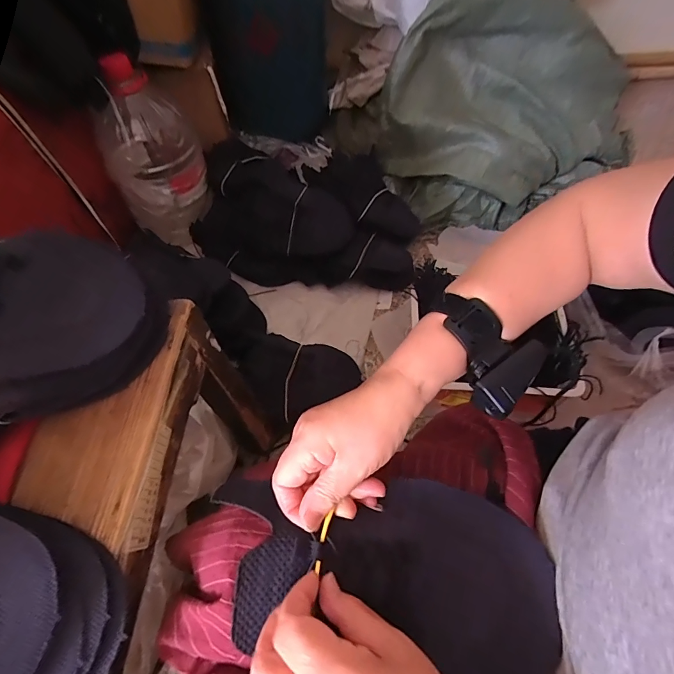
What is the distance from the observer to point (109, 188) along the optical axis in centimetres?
93.7

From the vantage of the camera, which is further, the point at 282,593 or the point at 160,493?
the point at 160,493

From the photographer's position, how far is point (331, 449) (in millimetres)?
277

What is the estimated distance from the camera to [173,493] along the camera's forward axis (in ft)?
1.67

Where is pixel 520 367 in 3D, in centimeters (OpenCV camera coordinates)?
(14.5, 2.4, 30.6)

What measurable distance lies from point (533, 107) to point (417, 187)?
0.38 meters

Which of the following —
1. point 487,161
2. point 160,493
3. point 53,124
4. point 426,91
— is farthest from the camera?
point 487,161

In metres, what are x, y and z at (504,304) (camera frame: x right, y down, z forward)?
(0.129, -0.025, 0.297)

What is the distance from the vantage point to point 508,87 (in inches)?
40.38

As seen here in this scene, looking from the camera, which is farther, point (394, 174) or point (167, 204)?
point (394, 174)

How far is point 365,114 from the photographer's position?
1.17 m

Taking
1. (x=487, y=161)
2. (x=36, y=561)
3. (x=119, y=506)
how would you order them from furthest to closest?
(x=487, y=161), (x=119, y=506), (x=36, y=561)

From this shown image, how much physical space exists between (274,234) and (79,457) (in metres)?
0.72

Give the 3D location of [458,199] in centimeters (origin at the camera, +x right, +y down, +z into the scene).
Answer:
(32.8, -37.0, 104.4)

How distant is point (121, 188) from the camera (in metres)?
0.94

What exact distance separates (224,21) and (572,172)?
3.640 feet

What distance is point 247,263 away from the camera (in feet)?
3.31

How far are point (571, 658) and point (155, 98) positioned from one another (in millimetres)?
1088

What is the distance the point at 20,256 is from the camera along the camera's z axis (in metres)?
0.33

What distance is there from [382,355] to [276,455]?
32.6 cm

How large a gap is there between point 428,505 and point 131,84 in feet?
3.19

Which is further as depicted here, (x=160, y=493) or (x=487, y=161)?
(x=487, y=161)

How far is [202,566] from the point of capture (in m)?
0.30
